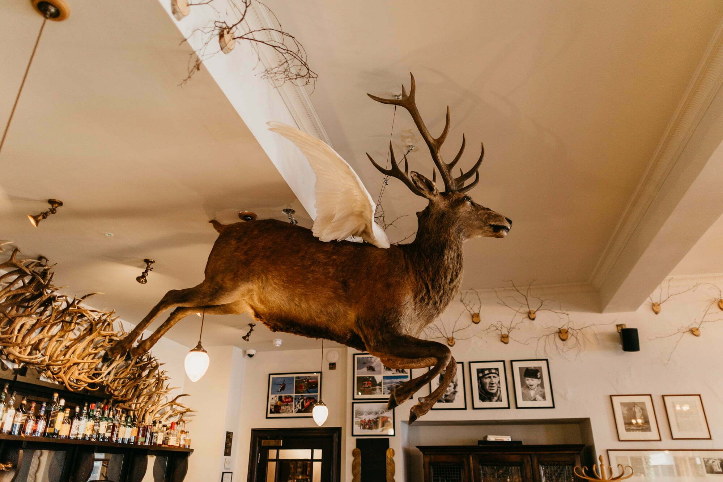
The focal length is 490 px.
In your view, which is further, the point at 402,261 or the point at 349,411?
the point at 349,411

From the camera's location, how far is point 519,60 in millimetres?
2628

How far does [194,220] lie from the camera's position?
10.9 feet

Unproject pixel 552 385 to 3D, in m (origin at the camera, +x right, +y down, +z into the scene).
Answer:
(2.07, 1.57, 5.28)

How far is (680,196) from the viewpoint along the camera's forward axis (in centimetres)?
313

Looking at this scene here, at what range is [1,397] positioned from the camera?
3970 millimetres

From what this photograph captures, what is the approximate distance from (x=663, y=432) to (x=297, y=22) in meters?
5.13

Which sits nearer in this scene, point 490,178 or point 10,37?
point 10,37

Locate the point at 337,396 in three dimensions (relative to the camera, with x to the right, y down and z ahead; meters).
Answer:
(-0.32, 2.04, 6.38)

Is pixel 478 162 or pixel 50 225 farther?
pixel 50 225

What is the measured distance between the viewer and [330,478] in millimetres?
5954

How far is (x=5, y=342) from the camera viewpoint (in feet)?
11.9

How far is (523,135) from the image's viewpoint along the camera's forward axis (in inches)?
126

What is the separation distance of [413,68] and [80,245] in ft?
9.37

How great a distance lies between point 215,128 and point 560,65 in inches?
73.1

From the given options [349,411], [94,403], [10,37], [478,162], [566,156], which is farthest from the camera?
[349,411]

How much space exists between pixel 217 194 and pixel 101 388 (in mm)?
3380

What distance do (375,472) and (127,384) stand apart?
2896 mm

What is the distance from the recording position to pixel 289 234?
229 centimetres

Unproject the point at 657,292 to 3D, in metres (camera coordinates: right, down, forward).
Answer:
(3.28, 0.57, 5.41)

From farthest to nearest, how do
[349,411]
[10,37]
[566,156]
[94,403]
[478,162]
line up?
[349,411], [94,403], [566,156], [478,162], [10,37]

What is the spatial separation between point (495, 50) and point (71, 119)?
84.5 inches

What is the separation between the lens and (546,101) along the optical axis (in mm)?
2911
